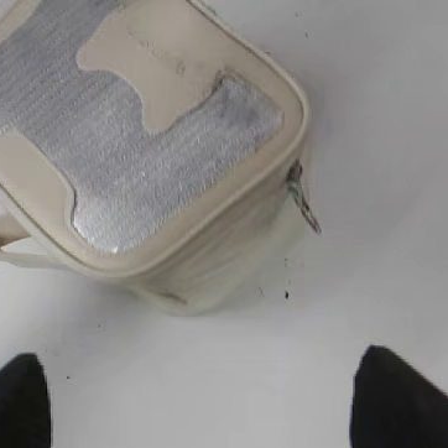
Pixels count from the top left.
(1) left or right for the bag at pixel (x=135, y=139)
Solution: left
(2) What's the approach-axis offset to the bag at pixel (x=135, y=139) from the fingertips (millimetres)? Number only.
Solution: 179
